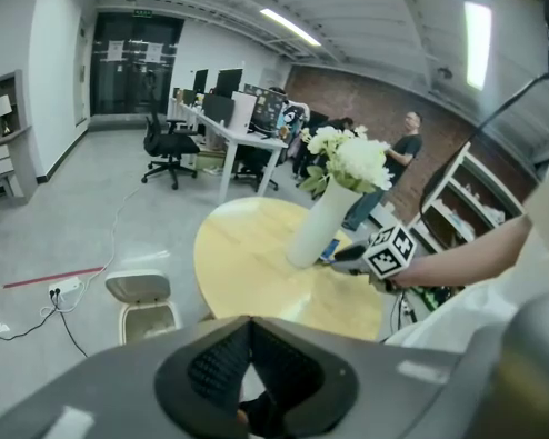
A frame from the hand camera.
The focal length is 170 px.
Between the spot at pixel (349,161) and the round wooden table near (247,251), what's the distance?
306 mm.
Is it more than 1000 mm from the camera to the trash bin near (147,310)?
No.
Check: the round wooden table near (247,251) nearer than 300 mm to camera?
No.
Compare the spot at pixel (333,268) with the spot at pixel (278,180): which one is closer to the camera?
The spot at pixel (333,268).
From this vantage point, how far off is the spot at pixel (357,230)?
2594 mm.
